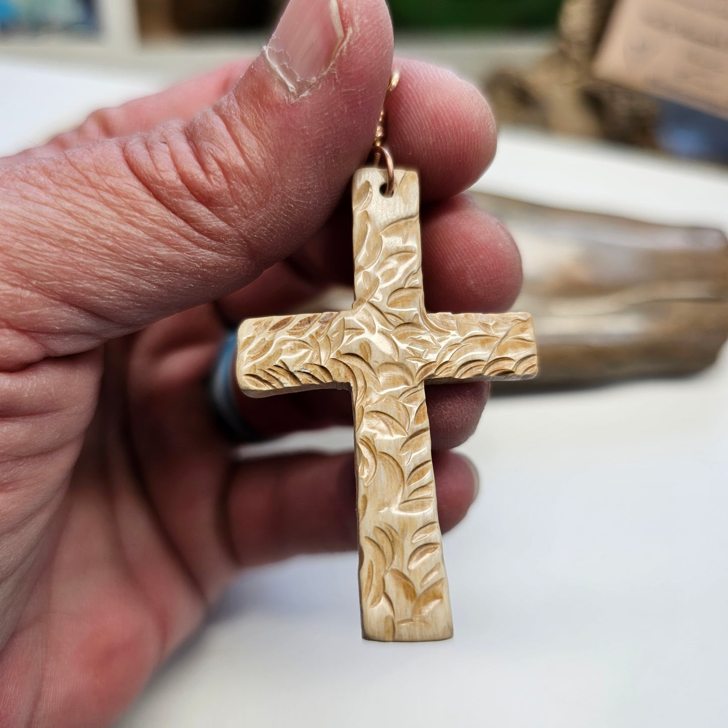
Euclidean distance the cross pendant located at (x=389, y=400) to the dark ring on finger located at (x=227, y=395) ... 5.0 centimetres
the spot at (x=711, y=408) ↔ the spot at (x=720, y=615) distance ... 4.1 centimetres
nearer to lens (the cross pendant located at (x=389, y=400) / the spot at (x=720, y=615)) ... the cross pendant located at (x=389, y=400)
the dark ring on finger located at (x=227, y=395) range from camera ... 17.3 centimetres
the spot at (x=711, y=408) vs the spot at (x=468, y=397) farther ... the spot at (x=711, y=408)
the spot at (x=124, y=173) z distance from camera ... 12.5 centimetres
